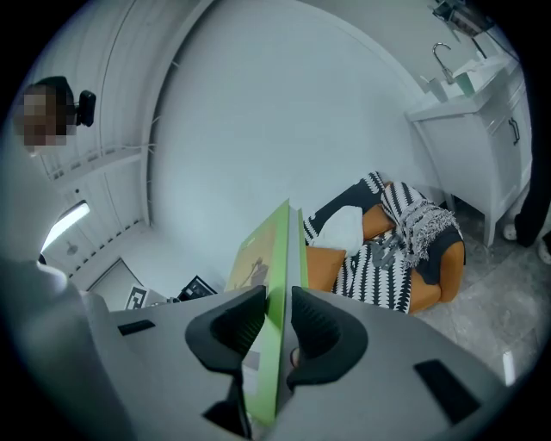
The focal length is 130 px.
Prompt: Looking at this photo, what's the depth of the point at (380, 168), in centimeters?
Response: 74.2 centimeters.

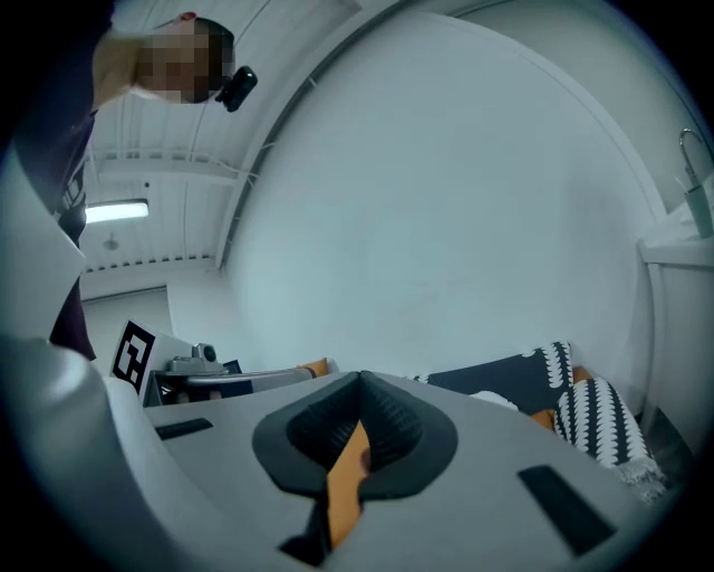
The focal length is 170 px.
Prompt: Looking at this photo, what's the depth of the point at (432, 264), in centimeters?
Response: 63.5 centimeters.

